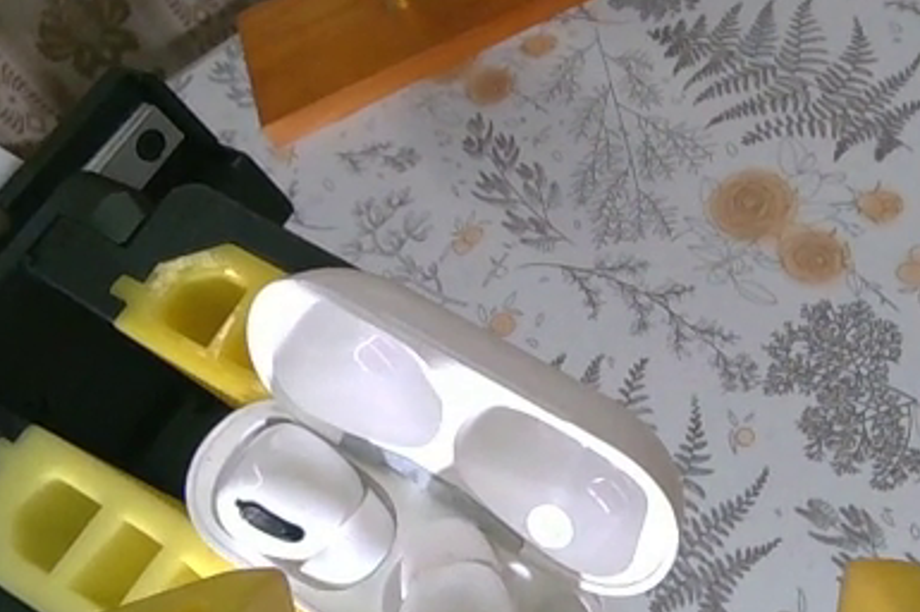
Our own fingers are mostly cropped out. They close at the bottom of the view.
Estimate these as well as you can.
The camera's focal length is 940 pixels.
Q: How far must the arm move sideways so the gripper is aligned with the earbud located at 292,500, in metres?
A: 0.032 meters left.
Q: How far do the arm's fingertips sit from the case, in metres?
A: 0.027 meters.
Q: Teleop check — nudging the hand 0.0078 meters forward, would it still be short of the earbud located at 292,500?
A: Yes.
